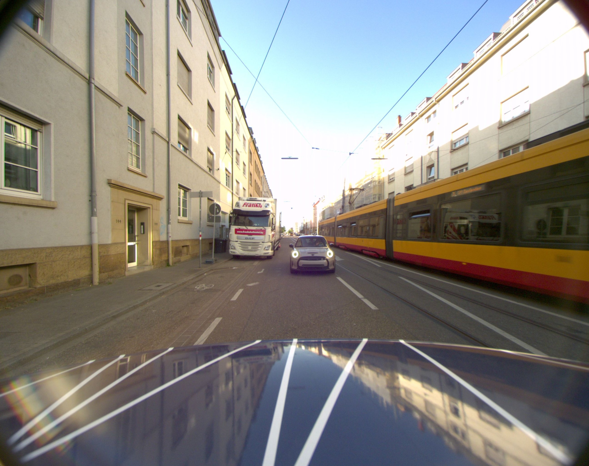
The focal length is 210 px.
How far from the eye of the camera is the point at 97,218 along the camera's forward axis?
5.77 m

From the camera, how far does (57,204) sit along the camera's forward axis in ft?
15.6

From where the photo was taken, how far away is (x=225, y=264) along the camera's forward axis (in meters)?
11.0

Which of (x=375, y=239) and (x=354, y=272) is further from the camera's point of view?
(x=375, y=239)

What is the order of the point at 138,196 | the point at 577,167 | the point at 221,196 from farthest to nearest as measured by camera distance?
the point at 221,196 → the point at 138,196 → the point at 577,167

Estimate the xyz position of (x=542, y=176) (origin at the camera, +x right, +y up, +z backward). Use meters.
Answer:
(4.83, 1.15, -4.06)

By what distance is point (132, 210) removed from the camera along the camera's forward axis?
23.3ft

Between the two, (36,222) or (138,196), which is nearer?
(36,222)

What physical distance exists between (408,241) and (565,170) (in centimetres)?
503

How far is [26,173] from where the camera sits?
4.59 meters

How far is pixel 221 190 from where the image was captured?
16639 millimetres

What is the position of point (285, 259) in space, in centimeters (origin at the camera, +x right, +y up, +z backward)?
(-68, -154, -1346)

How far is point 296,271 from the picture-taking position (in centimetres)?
730

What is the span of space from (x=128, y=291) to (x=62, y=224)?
2.15 metres

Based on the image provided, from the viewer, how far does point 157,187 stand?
8.41 meters

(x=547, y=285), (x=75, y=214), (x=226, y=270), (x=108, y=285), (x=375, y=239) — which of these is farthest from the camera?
(x=375, y=239)

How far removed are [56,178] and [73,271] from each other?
2.21m

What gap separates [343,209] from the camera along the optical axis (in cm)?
4496

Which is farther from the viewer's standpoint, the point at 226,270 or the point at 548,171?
the point at 226,270

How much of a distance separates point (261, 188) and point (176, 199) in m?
33.4

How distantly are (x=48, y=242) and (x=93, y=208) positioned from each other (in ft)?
4.33

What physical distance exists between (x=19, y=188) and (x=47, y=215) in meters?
0.84

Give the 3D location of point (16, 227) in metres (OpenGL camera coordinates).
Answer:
(-5.46, 0.15, -4.05)
